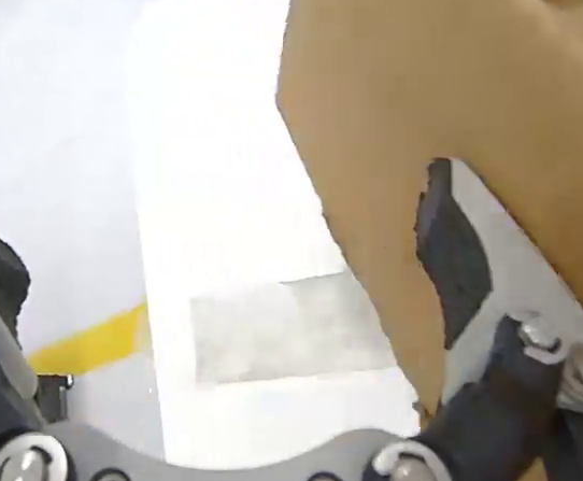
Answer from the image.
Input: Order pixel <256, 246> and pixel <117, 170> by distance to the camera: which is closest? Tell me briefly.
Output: It looks like pixel <256, 246> is nearer.
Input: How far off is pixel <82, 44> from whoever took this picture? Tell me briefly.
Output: Depth: 155.8 cm.
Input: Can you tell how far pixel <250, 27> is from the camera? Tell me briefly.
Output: Its depth is about 34.9 cm.
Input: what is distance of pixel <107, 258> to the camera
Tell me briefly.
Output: The depth is 126.4 cm.
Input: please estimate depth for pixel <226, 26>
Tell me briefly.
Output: I'd estimate 35.9 cm.
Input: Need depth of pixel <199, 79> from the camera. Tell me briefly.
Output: I'd estimate 36.1 cm.
